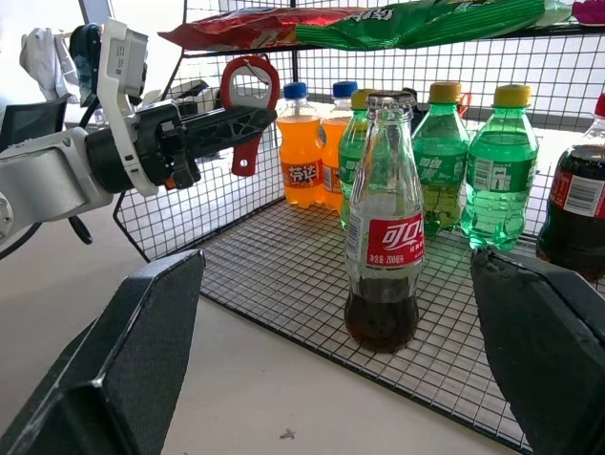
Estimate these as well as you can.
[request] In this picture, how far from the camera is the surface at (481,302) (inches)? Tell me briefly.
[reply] Close to 3.6 in.
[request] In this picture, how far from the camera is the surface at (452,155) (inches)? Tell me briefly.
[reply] Close to 14.0 in.
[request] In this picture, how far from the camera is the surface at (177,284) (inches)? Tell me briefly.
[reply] Close to 3.3 in.
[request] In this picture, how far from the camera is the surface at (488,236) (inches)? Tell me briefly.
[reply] Close to 14.0 in.
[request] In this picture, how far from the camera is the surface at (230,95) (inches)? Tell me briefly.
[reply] Close to 11.4 in.
